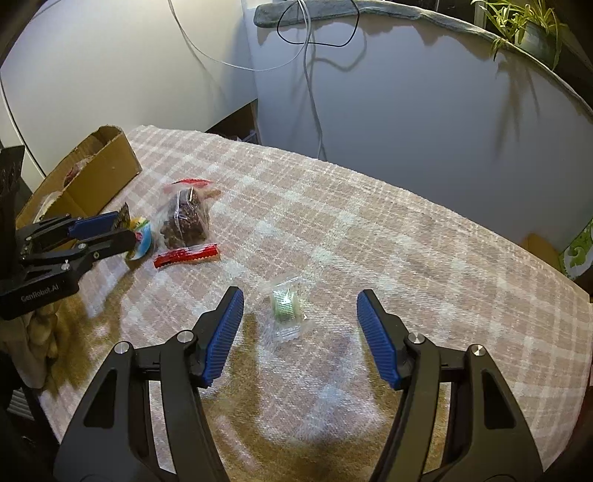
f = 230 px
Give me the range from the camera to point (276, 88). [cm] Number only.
58.8

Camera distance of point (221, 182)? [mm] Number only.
208

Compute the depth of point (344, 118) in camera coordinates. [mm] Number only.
555

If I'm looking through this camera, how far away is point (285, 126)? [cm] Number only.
68.5

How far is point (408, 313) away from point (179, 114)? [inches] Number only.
23.3

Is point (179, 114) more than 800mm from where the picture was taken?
Nope.

